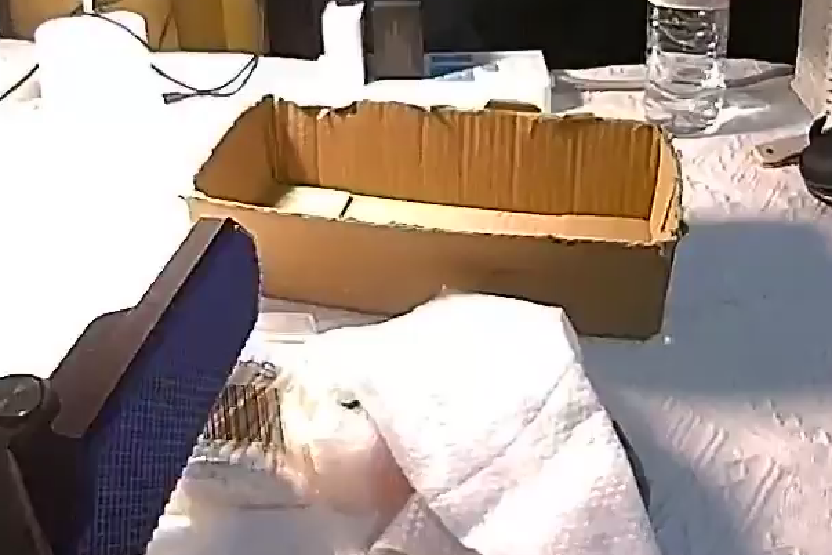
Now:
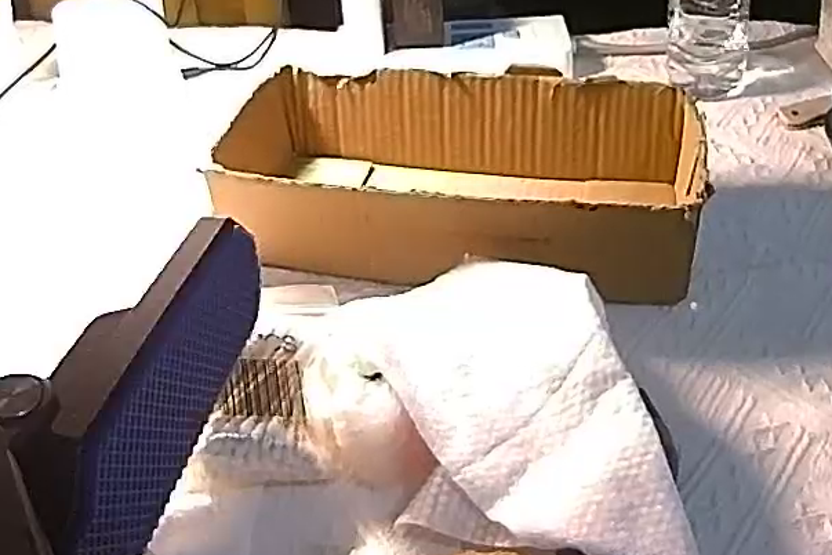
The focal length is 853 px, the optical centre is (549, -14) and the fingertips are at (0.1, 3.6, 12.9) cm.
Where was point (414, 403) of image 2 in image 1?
[391, 431]
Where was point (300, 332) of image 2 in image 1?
[278, 359]
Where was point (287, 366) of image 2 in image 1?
[266, 393]
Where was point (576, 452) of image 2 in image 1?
[550, 481]
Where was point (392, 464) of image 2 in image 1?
[369, 490]
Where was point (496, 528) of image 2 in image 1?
[470, 554]
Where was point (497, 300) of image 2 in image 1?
[473, 332]
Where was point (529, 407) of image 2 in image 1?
[504, 437]
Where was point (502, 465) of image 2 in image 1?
[478, 493]
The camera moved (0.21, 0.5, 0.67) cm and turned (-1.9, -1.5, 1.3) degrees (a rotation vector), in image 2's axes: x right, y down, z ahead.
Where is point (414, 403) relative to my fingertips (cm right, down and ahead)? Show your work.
Match in image 1: (391, 431)
Lens distortion: too large to triangulate
Estimated depth ≈ 30.6 cm
Right of the camera ≈ -5.3 cm
Down from the camera ≈ 16.5 cm
Offset = (right, down, depth) − fingertips = (-5.3, 16.5, 30.6) − (0.1, 3.6, 12.9) = (-5.4, 12.9, 17.7) cm
Would closing now pinch that exact spot? no
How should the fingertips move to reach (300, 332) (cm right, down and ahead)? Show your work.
Match in image 1: (278, 359)
Lens distortion: too large to triangulate
Estimated depth ≈ 33.3 cm
Right of the camera ≈ -10.7 cm
Down from the camera ≈ 14.8 cm
Offset = (right, down, depth) − fingertips = (-10.7, 14.8, 33.3) − (0.1, 3.6, 12.9) = (-10.8, 11.2, 20.4) cm
Would closing now pinch that exact spot? no
